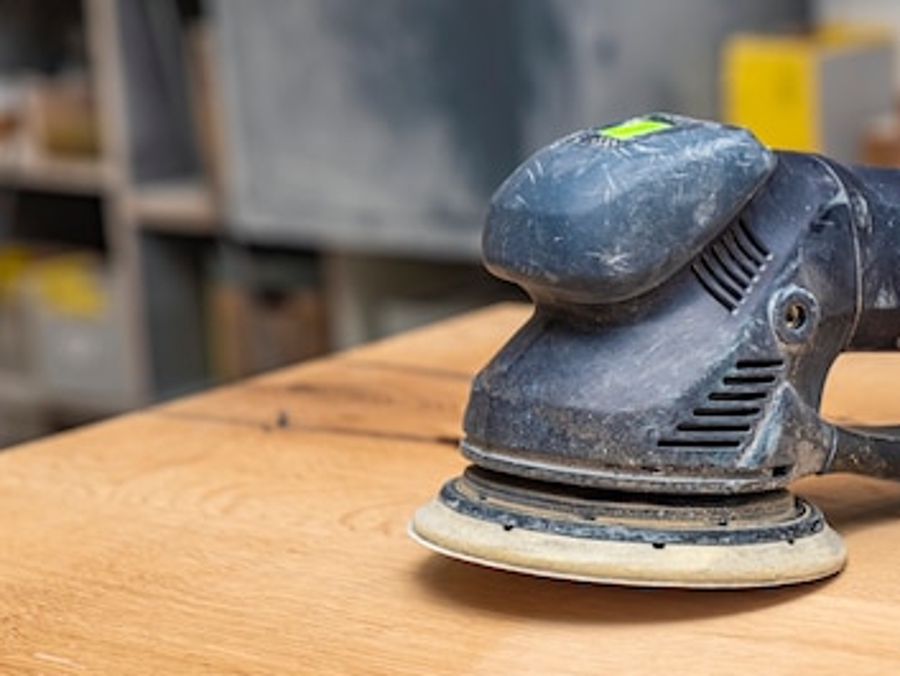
Measure longest side of the white sanding pad at (625, 557). (in centimeters)
=> 15.3 centimeters
Kindly provide the distance between the dusty power tool at (763, 322) and the white sanding pad at (625, 557). (in centimeters)
=> 9.9 centimeters
